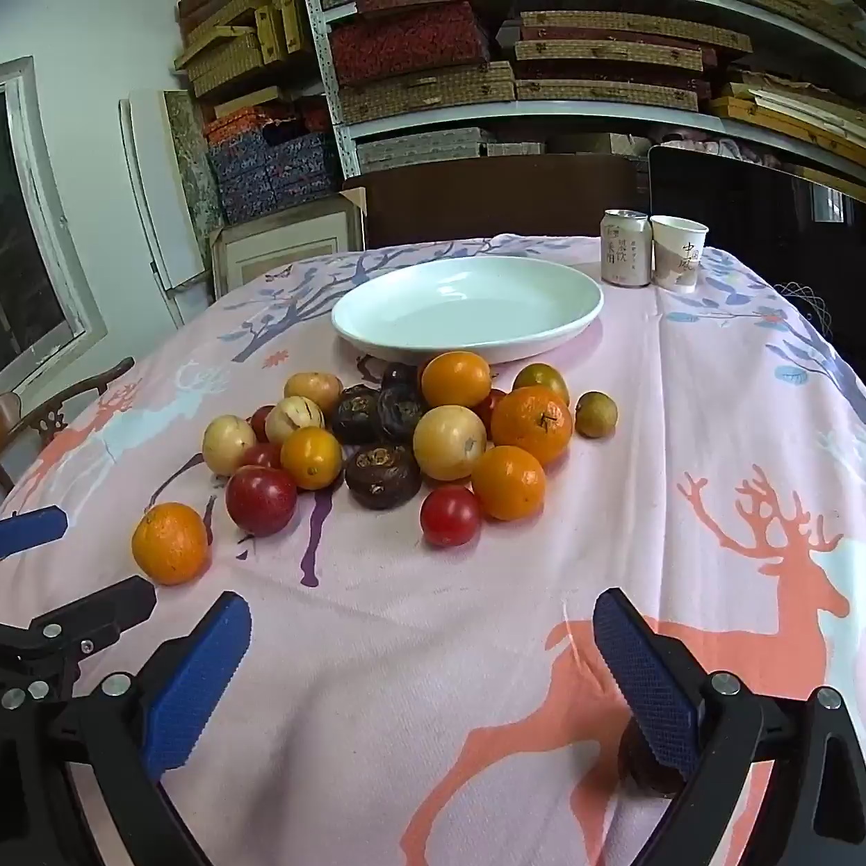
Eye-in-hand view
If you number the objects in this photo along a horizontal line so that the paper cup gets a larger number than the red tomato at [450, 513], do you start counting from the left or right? left
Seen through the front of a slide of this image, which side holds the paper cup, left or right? right
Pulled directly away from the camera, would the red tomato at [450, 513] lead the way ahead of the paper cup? no
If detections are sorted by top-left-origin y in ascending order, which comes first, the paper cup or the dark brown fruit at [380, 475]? the paper cup
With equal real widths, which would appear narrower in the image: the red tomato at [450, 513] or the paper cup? the paper cup
